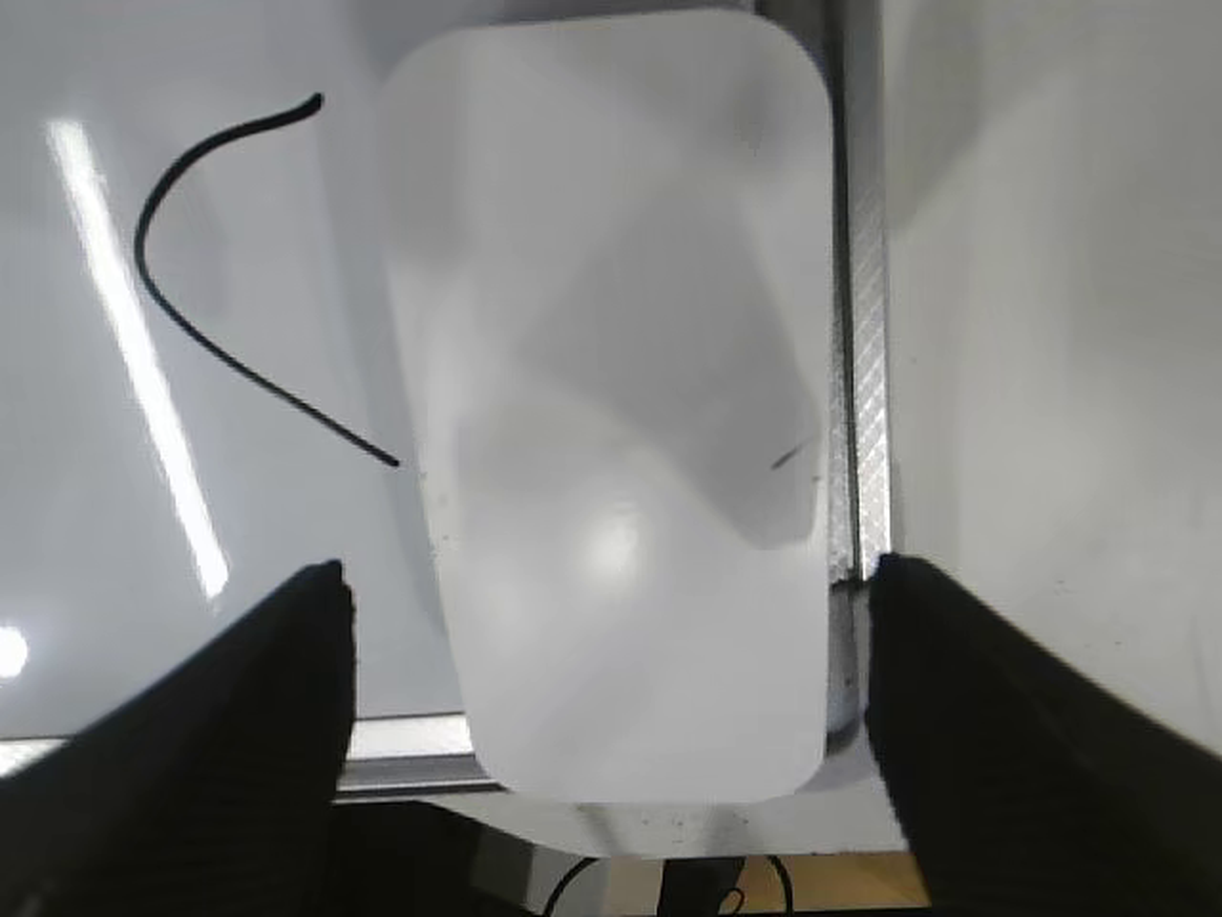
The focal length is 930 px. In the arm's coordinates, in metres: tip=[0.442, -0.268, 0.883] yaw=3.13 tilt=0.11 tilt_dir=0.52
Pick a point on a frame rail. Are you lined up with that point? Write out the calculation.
Frame rail: at (863, 383)
Where the gripper would land: (615, 534)
Error right in the image ≈ 0.040 m
Error up in the image ≈ 0.011 m
Image right, in the arm's axes = (cos(yaw), sin(yaw)) = (cos(3.13), sin(3.13)) = (-1.000, 0.012)
Image up, in the arm's axes = (-sin(yaw), cos(yaw)) = (-0.012, -1.000)
Move = error right · image right + error up · image up = 0.040 · (-1.000, 0.012) + 0.011 · (-0.012, -1.000) = (-0.040, -0.011) m
Target = tip + move = (0.442, -0.268) + (-0.040, -0.011) = (0.402, -0.279) m
Distance to move = √((-0.040)² + (-0.011)²) = 0.041 m
Lined up (within 0.02 m)? 0.041 ≥ 0.02, so no
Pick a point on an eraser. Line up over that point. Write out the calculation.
Eraser: at (611, 383)
Where the gripper would land: (615, 534)
Error right in the image ≈ -0.001 m
Error up in the image ≈ 0.024 m
Image right, in the arm's axes = (cos(yaw), sin(yaw)) = (cos(3.13), sin(3.13)) = (-1.000, 0.012)
Image up, in the arm's axes = (-sin(yaw), cos(yaw)) = (-0.012, -1.000)
Move = error right · image right + error up · image up = -0.001 · (-1.000, 0.012) + 0.024 · (-0.012, -1.000) = (0.001, -0.024) m
Target = tip + move = (0.442, -0.268) + (0.001, -0.024) = (0.443, -0.292) m
Distance to move = √(0.001² + (-0.024)²) = 0.024 m
Lined up already (within 0.02 m)? 0.024 ≥ 0.02, so no
